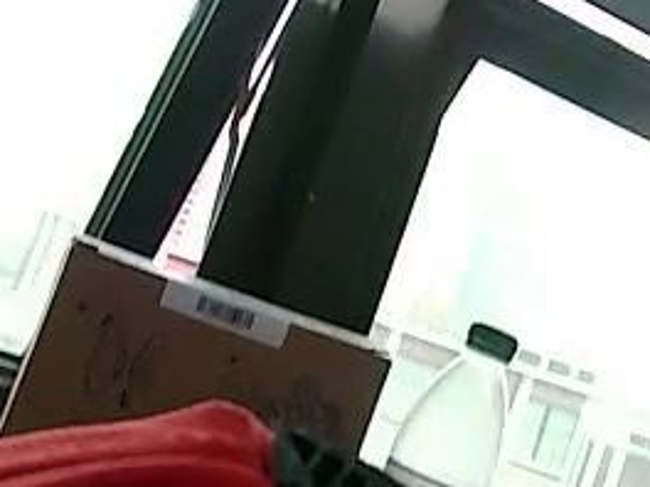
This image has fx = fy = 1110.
| the spot at (94, 57) distance from lens | 34.7 inches. |
| 3D distance between the spot at (94, 57) and the spot at (185, 6) | 3.3 inches. |
| depth of the spot at (338, 178) | 30.1 inches. |
